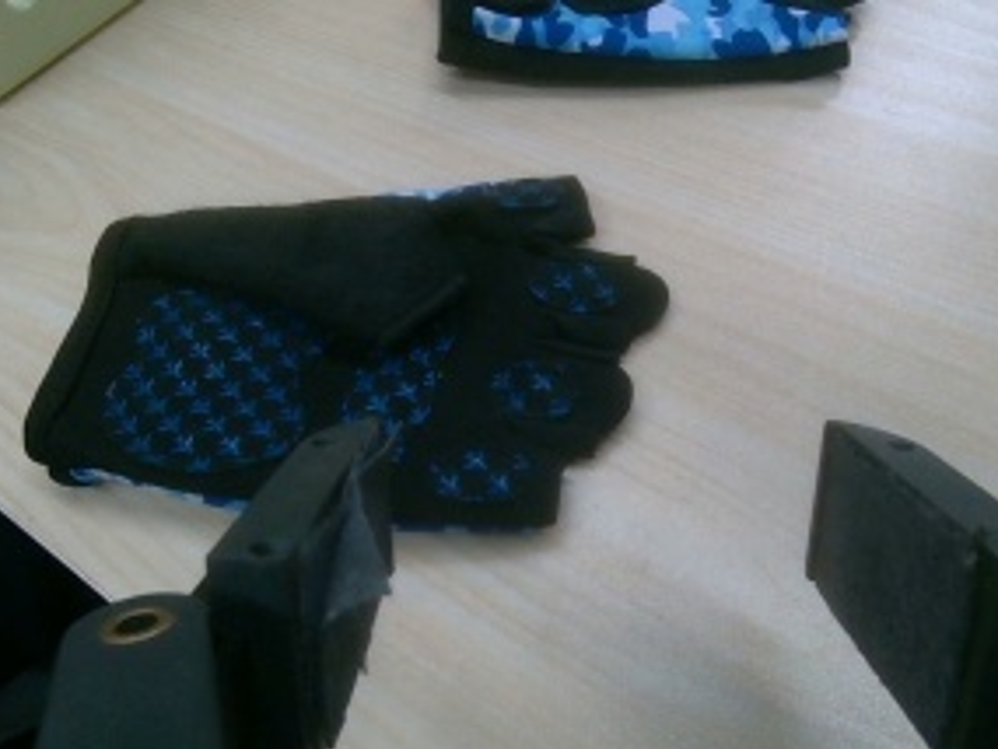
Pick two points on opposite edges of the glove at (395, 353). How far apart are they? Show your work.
Physical size ≈ 11.9 cm
Edges: (61, 353), (621, 353)
Size in pixels = 621 - 61 = 560 px
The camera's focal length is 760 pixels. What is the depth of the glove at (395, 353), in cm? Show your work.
Depth = focal length * physical size / size in pixels = 760 * 11.9 / 560 = 16.1 cm
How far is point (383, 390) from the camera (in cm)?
15.1
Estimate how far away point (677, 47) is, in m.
0.195
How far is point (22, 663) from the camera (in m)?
0.285
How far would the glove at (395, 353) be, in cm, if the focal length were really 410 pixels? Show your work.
Depth = focal length * physical size / size in pixels = 410 * 11.9 / 560 = 8.7 cm
